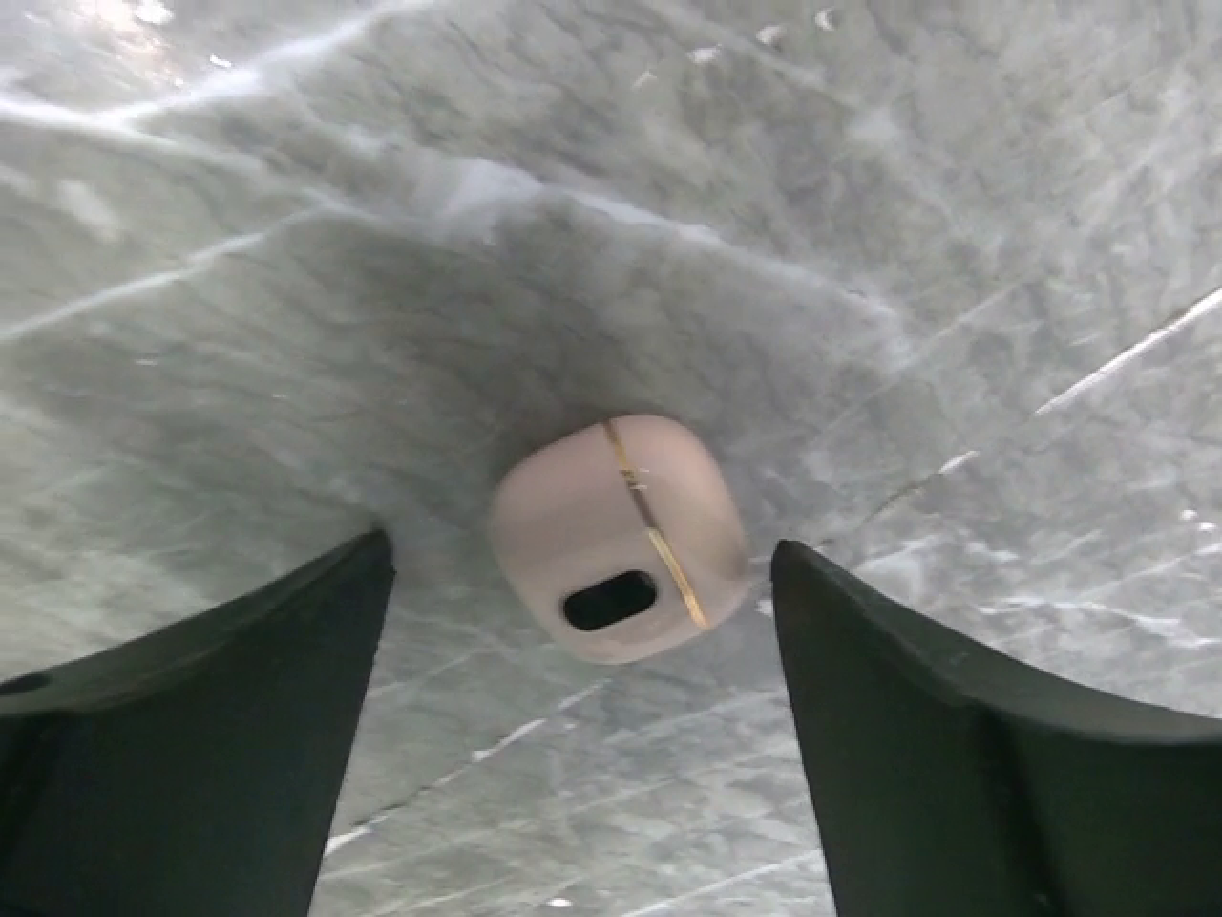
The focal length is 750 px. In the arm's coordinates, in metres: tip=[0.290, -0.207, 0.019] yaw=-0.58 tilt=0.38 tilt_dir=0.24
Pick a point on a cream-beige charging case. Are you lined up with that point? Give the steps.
Cream-beige charging case: at (617, 535)
Spot straight below the gripper: (578, 552)
Offset right in the image ≈ 0.005 m
Offset up in the image ≈ 0.015 m
Image right, in the arm's axes = (cos(yaw), sin(yaw)) = (cos(-0.58), sin(-0.58)) = (0.836, -0.548)
Image up, in the arm's axes = (-sin(yaw), cos(yaw)) = (0.548, 0.836)
Move = offset right × image right + offset up × image up = 0.005 × (0.836, -0.548) + 0.015 × (0.548, 0.836) = (0.012, 0.010) m
Goal = tip + move = (0.290, -0.207) + (0.012, 0.010) = (0.302, -0.197) m
Length of the move = √(0.012² + 0.010²) = 0.016 m
Lined up (within 0.02 m)? 0.016 < 0.02, so yes
